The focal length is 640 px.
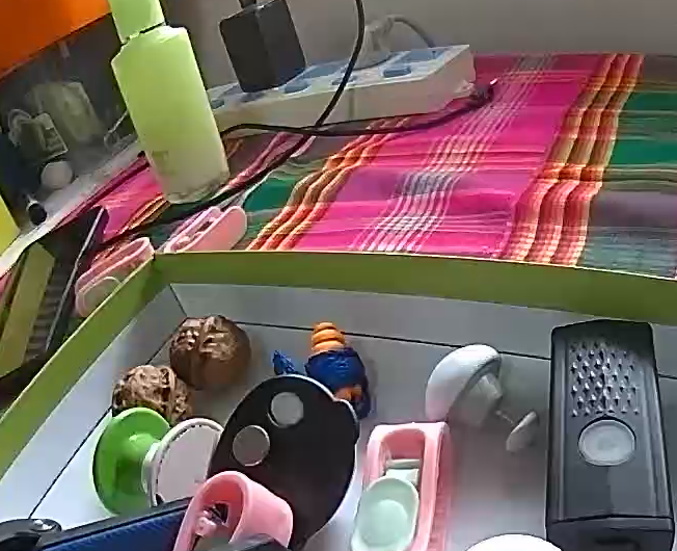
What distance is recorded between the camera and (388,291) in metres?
0.205

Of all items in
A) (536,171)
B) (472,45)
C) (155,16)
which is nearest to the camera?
(536,171)

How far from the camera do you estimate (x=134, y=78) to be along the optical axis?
1.208ft

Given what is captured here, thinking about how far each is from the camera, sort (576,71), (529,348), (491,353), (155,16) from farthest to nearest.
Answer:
(576,71) → (155,16) → (529,348) → (491,353)

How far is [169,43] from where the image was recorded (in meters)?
0.364

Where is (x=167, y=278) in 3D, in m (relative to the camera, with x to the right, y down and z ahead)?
(-0.072, -0.002, 0.264)

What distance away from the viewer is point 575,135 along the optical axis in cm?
32.0

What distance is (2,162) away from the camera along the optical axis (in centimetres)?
60.7

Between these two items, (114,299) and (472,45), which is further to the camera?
(472,45)

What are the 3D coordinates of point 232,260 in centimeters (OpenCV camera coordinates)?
(-3.9, -0.7, 23.6)

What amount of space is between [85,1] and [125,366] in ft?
1.419

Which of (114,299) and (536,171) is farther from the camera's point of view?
(536,171)

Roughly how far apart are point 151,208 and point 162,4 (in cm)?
37.0

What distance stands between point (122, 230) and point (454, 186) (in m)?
0.232

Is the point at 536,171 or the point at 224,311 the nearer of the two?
the point at 224,311

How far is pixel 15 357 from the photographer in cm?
30.8

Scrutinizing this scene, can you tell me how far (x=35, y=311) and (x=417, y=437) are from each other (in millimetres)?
270

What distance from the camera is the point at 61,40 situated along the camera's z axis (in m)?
0.529

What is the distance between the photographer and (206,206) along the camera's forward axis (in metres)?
0.387

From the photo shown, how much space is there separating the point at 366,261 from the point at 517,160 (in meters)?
0.144

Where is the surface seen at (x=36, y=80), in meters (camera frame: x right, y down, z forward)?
(-0.307, -0.209, 0.573)

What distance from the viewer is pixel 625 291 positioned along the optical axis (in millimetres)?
158

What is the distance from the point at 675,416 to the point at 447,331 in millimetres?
76
